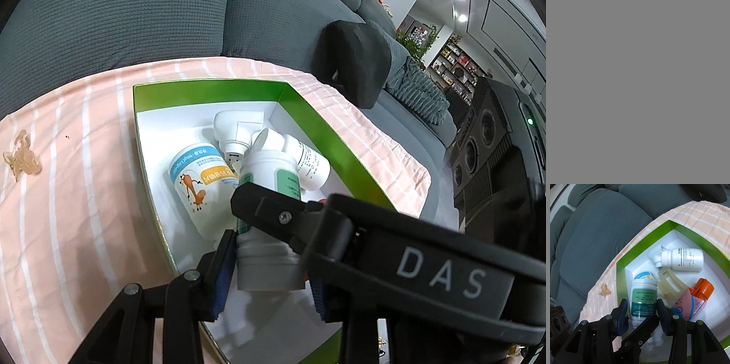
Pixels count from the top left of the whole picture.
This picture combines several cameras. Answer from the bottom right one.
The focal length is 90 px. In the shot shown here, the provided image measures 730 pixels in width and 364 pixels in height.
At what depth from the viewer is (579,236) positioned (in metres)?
0.329

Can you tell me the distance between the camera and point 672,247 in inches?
8.88

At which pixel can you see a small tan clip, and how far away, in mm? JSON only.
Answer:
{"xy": [604, 290], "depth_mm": 345}

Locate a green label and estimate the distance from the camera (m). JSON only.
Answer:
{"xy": [643, 298], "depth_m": 0.097}

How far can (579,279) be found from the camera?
441mm

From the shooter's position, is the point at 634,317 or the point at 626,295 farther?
the point at 626,295

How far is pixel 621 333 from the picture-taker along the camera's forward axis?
0.068 metres

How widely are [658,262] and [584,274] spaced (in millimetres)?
433

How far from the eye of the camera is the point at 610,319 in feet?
0.233

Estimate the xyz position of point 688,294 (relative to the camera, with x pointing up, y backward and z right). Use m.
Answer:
(-0.028, -0.103, 0.067)

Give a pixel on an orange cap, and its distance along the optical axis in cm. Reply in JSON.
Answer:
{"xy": [705, 288], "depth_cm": 9.2}

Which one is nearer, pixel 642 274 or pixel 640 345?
pixel 640 345

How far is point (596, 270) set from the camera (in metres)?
0.421

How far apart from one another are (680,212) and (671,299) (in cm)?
35.6

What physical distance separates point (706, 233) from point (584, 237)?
49.2cm

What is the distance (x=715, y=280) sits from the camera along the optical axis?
11.5 cm

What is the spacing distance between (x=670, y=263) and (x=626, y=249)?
0.280 metres

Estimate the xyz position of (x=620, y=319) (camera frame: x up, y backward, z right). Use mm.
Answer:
(-45, -76, -20)

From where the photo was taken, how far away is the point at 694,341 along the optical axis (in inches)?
1.83

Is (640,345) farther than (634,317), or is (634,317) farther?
(634,317)

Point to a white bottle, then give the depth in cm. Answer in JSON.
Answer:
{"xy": [685, 260], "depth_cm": 13.3}
